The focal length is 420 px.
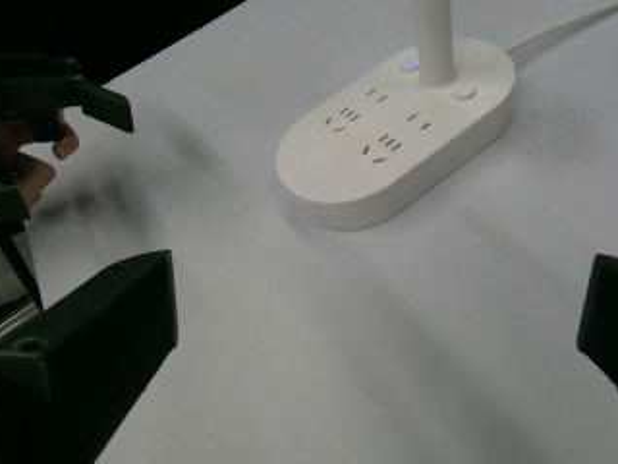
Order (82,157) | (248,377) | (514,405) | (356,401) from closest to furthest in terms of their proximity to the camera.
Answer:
(514,405) → (356,401) → (248,377) → (82,157)

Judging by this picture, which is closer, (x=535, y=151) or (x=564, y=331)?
(x=564, y=331)

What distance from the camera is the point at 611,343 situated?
79 millimetres

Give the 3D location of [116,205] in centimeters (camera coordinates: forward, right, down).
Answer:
(36.4, -16.2, -2.2)

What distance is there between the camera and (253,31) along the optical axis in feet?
1.539

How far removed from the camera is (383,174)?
0.819ft

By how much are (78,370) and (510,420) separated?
184 millimetres

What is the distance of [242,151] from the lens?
354 mm

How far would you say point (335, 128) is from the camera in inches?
11.33

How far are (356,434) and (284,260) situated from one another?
11.5 centimetres

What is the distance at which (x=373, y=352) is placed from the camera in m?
0.222

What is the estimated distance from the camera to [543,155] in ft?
0.846

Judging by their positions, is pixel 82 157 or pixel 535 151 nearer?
pixel 535 151

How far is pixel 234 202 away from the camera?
32.2cm

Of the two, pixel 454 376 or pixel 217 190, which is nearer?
pixel 454 376

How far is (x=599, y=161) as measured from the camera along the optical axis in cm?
24.3

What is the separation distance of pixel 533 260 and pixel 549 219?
0.029m

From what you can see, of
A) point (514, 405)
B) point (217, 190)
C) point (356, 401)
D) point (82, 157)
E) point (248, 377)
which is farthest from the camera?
point (82, 157)

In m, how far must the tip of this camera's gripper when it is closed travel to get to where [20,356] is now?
0.077

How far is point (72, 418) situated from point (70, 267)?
314 mm

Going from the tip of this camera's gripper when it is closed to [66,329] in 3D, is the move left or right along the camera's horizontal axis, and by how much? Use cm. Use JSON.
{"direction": "left", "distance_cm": 5.1}

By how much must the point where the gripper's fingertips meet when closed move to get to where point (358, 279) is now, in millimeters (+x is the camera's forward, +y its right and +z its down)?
(138, 14, 22)

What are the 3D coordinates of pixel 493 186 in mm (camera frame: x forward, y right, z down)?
(257, 116, -29)

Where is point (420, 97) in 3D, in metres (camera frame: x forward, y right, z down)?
(0.279, 0.075, -0.091)

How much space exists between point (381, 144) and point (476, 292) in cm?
10.8

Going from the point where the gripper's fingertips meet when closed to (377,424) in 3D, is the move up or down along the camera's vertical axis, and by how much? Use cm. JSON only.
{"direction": "down", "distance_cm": 8.7}

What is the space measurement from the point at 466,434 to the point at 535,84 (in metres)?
0.246
